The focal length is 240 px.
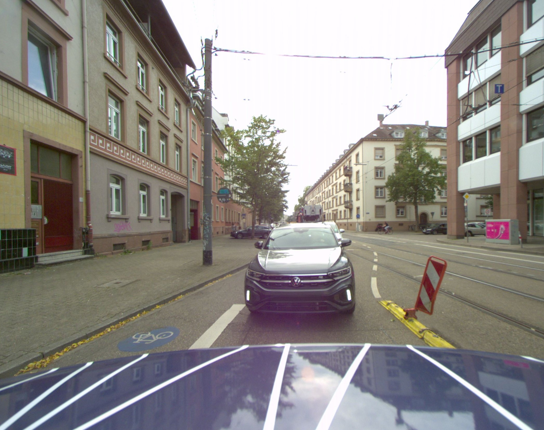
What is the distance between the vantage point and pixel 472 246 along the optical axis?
45.6 feet

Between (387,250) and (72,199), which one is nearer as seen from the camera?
(72,199)

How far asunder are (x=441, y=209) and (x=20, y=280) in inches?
1830

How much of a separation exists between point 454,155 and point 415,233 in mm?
15264

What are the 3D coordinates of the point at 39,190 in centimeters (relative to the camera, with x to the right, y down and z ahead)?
(-704, -73, 784)

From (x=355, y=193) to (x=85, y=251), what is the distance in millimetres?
40657

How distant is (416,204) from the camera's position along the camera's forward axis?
3265 cm

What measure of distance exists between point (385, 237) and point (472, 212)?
27154 millimetres

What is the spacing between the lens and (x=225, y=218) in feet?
105

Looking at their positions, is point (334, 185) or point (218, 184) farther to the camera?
point (334, 185)

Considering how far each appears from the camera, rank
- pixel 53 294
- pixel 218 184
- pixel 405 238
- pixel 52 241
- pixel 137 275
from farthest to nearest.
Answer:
pixel 218 184
pixel 405 238
pixel 52 241
pixel 137 275
pixel 53 294

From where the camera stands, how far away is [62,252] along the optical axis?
27.9 feet

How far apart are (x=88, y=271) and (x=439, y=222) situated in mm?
44639

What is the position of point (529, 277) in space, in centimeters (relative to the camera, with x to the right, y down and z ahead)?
(744, 180, 621)

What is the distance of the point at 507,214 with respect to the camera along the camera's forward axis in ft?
45.5

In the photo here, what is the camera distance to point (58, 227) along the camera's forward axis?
840 centimetres

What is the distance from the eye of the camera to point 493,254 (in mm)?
11224

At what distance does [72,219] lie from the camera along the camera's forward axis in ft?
29.1

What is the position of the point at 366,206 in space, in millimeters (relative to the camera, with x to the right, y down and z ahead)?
(15692, -1401, 37686)

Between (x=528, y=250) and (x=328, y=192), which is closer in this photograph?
(x=528, y=250)

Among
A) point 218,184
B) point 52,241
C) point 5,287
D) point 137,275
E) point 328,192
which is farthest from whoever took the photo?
point 328,192

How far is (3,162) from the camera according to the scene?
22.0 feet

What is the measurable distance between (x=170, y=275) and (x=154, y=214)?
7813 millimetres
